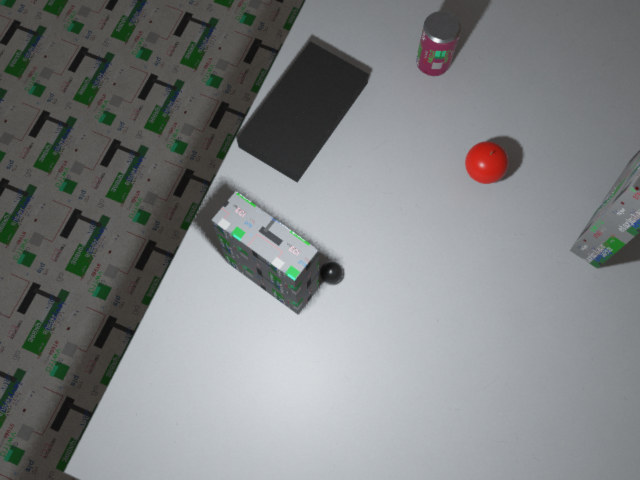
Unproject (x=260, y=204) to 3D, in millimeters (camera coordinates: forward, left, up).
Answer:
(1430, 107, 64)

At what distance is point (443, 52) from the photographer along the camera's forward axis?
1431 mm

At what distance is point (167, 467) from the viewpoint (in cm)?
128.6

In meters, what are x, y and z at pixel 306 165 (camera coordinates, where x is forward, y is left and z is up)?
(1.432, 0.024, 0.134)

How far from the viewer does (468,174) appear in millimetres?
1427

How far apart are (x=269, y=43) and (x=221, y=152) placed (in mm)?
396

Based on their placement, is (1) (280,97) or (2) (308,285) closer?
(2) (308,285)

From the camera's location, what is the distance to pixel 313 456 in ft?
4.239

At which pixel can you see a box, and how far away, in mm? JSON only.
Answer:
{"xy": [303, 111], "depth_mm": 1450}

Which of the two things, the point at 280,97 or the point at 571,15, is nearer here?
the point at 280,97

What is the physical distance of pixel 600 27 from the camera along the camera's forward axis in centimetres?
155.0

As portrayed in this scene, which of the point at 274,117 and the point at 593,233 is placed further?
the point at 274,117

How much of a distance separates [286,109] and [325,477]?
2.119 feet

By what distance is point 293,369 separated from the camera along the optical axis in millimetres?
1337

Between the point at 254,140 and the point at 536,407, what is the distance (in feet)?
2.191

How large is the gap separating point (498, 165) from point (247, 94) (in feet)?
3.985

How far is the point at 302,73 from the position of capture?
4.840 feet

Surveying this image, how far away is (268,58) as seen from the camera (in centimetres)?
247.2
